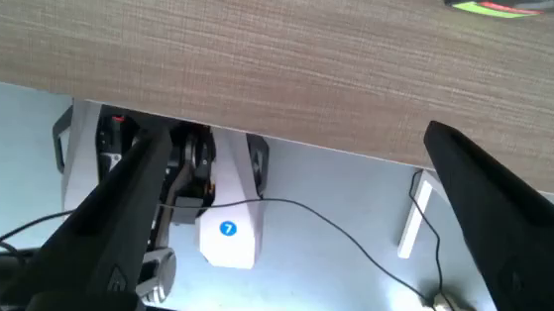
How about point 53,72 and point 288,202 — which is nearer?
point 53,72

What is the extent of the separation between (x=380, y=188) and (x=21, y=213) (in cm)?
129.2

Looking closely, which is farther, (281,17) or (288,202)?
(288,202)

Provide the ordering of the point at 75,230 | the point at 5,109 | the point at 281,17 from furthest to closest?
the point at 5,109
the point at 281,17
the point at 75,230

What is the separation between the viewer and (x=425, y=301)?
121.4 cm

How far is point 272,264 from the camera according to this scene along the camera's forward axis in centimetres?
117.2

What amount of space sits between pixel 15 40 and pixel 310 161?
85.2cm

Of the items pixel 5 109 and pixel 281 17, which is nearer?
pixel 281 17

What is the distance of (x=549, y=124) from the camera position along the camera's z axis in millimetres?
310

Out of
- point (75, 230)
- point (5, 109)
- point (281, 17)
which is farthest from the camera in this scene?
point (5, 109)

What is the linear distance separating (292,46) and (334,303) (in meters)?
1.161

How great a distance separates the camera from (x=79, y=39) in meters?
0.283

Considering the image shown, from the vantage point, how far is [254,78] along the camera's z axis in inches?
11.53

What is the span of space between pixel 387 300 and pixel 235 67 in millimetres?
1202

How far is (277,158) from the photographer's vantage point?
3.445ft

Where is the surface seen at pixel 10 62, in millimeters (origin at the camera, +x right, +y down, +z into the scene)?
(-246, -86, 289)

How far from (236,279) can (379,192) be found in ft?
1.977

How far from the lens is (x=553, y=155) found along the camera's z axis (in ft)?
1.055

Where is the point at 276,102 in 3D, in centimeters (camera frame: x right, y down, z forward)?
(-0.1, -4.9, 30.0)

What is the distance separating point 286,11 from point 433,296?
126.8cm

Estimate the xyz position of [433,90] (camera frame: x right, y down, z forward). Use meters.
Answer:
(0.143, -0.060, 0.297)

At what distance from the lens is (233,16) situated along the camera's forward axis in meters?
0.276

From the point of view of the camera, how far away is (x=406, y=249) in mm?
1132
